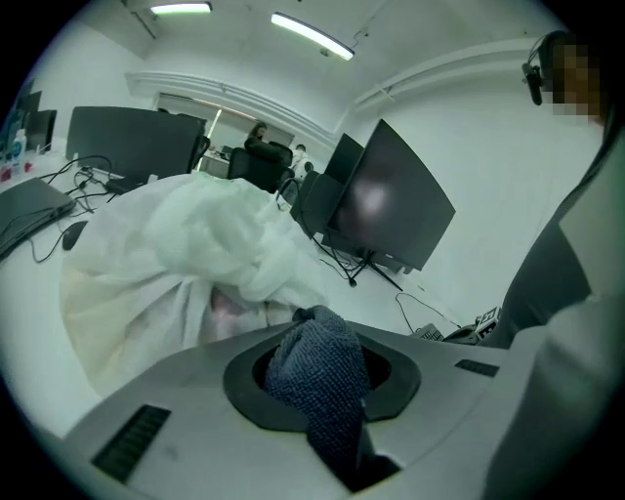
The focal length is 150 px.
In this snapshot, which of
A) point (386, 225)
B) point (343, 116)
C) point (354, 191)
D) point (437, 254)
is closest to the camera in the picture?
point (354, 191)

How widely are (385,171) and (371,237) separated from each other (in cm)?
21.5

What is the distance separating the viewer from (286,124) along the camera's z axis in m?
2.412

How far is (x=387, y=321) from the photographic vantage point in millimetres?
353

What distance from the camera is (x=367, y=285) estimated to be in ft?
1.615

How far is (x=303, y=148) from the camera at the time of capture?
8.275 feet

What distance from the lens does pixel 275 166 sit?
1.385 metres

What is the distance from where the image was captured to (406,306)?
0.495 m

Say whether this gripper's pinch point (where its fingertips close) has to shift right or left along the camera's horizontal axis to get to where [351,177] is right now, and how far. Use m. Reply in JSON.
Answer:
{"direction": "right", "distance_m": 0.090}

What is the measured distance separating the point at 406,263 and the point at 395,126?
2.280m

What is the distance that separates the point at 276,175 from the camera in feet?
4.714

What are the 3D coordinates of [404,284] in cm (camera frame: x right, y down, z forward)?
(48.6, 19.1, 71.0)

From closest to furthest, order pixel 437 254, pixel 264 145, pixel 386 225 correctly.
pixel 386 225
pixel 437 254
pixel 264 145

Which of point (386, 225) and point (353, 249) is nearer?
point (386, 225)

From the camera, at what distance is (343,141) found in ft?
1.740

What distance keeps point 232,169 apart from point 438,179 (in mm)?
1911

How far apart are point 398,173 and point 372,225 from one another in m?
0.186

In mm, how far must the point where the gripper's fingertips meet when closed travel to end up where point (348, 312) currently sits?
239

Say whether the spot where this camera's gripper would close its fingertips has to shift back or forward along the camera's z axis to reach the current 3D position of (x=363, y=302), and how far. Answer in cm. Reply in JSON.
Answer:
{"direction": "forward", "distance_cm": 27.9}

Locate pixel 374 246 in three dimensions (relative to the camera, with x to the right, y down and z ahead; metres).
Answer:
(0.213, -0.009, 0.501)

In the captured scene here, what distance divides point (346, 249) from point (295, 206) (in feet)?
0.913

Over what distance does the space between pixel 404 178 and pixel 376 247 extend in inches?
10.02

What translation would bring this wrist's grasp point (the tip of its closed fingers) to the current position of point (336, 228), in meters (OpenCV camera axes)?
(0.056, -0.115, 0.313)

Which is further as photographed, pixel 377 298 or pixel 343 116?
pixel 343 116

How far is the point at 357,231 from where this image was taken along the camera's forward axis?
451 mm

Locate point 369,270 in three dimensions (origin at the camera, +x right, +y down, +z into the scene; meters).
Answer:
(0.244, 0.096, 0.624)

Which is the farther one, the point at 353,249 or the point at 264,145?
the point at 264,145
